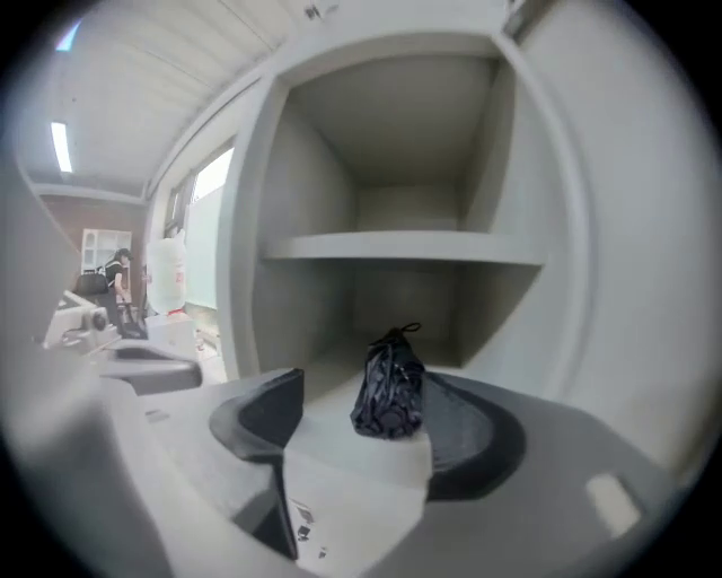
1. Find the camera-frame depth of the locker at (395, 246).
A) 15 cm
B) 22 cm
A
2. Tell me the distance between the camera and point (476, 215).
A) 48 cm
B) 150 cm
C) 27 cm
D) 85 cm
C
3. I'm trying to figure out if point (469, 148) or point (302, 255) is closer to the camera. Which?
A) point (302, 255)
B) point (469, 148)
A
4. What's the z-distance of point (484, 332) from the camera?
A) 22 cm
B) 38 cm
A
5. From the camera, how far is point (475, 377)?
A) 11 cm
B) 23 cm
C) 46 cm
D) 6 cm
B
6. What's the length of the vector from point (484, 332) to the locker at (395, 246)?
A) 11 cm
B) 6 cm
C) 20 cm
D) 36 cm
C
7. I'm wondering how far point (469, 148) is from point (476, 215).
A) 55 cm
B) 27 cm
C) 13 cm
C
